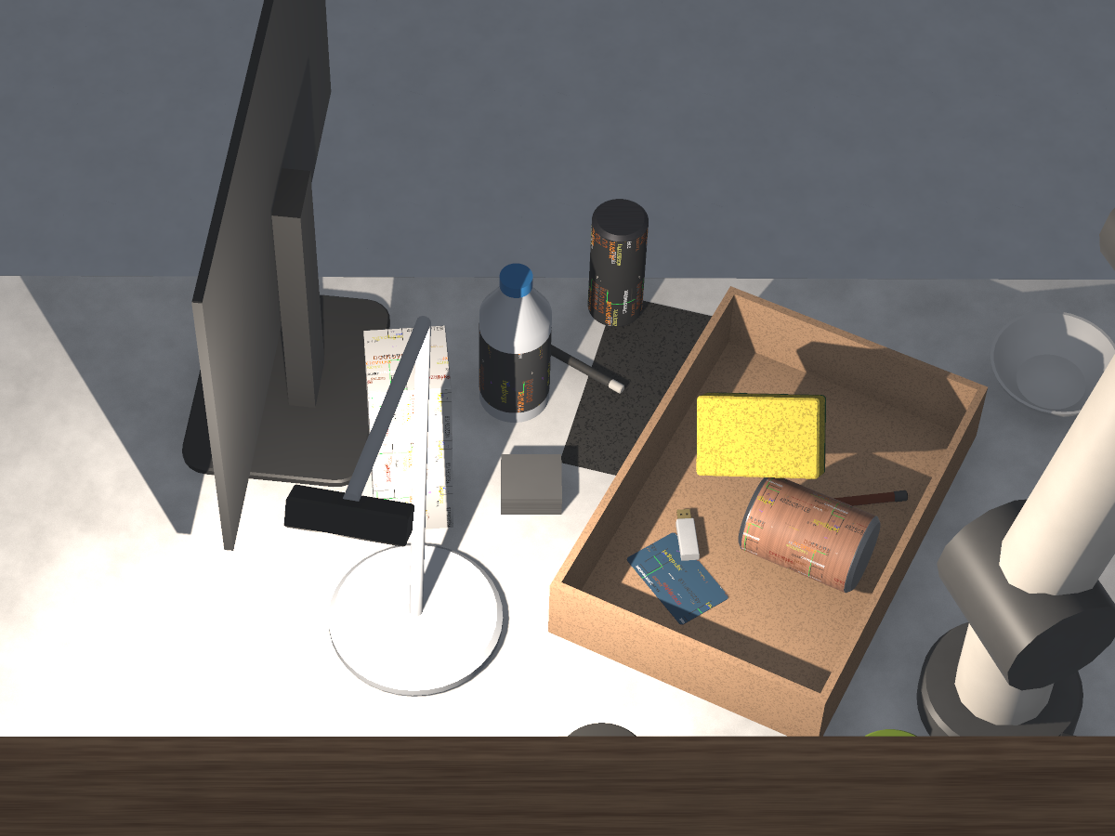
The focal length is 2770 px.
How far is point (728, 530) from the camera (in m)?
2.529
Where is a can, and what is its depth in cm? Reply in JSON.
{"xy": [808, 533], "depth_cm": 244.7}
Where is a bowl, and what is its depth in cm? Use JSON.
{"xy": [1051, 360], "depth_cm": 265.5}
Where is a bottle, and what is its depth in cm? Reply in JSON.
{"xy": [515, 347], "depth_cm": 251.1}
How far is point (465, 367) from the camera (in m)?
2.640
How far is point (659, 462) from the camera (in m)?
2.573
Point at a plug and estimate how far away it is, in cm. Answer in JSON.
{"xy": [687, 535], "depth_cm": 251.2}
